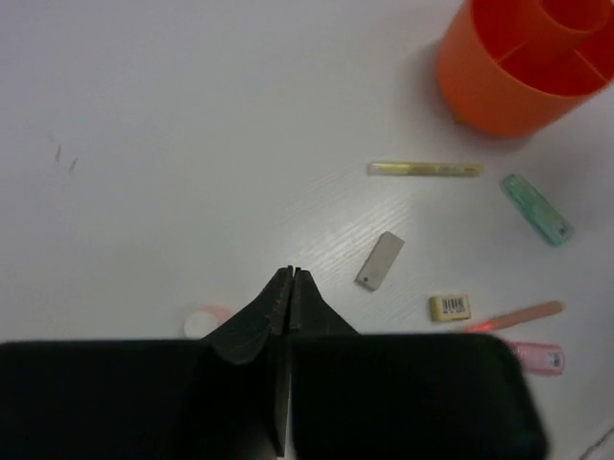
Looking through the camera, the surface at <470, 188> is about 38.2 cm away.
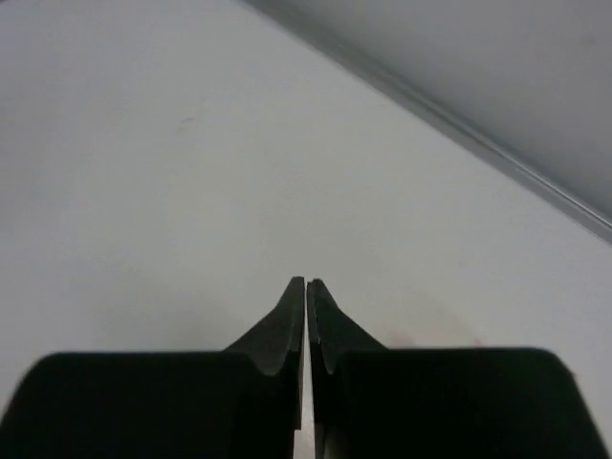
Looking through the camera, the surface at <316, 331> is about 9.5 cm away.
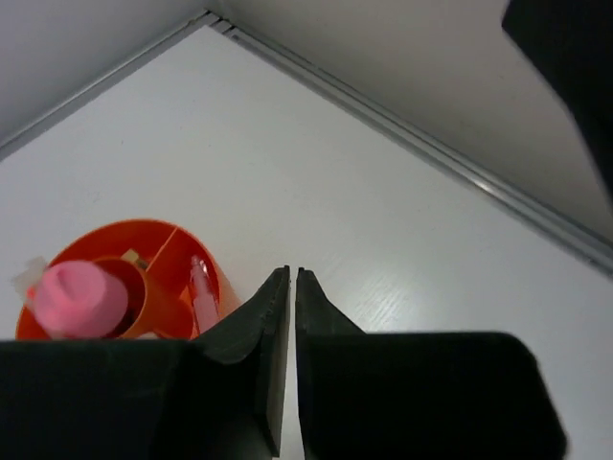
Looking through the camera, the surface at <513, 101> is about 37.7 cm away.
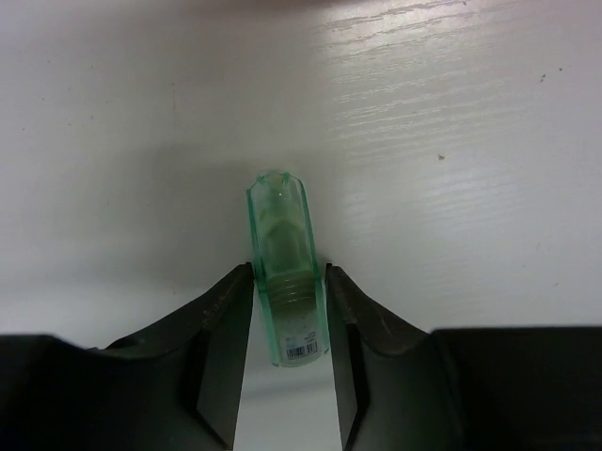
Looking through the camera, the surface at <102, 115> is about 12.1 cm away.
